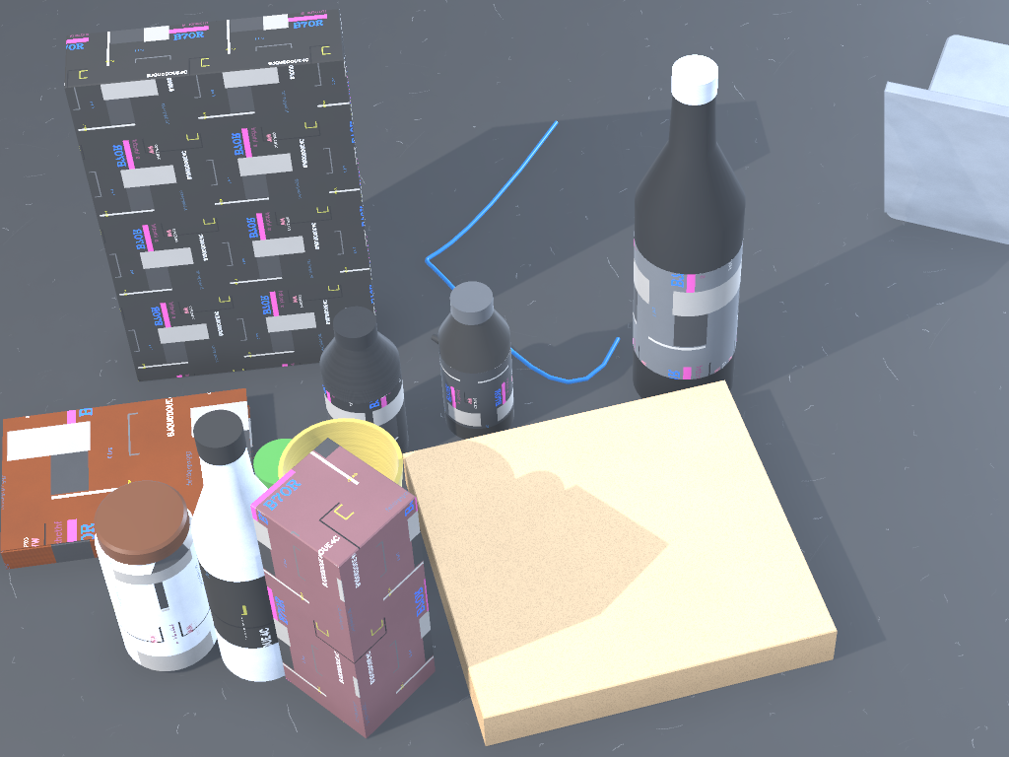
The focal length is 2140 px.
the spot at pixel (583, 679) / the bottle @ (687, 246) distance	0.3 meters.
closer one (the bottle @ (687, 246), the spot at pixel (466, 222))	The bottle @ (687, 246).
closer one (the spot at pixel (255, 319), the jar @ (154, 575))	The jar @ (154, 575).
camera-to-box @ (614, 562) distance	1.5 meters.
the jar @ (154, 575) → the box @ (614, 562) length	0.3 meters.
nearer of the spot at pixel (667, 543) and the spot at pixel (449, 243)	The spot at pixel (667, 543).
